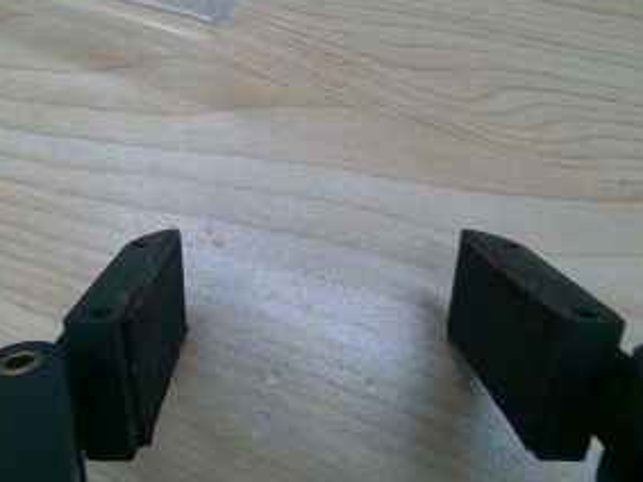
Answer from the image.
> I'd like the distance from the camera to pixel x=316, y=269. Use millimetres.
113 millimetres.
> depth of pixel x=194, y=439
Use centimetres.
9.2 centimetres.
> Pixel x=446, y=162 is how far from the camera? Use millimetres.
132 millimetres.
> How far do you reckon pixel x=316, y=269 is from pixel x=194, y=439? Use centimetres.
4.5 centimetres.
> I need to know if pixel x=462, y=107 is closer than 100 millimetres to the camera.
No.
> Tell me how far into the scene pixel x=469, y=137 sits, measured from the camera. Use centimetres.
13.7 centimetres.
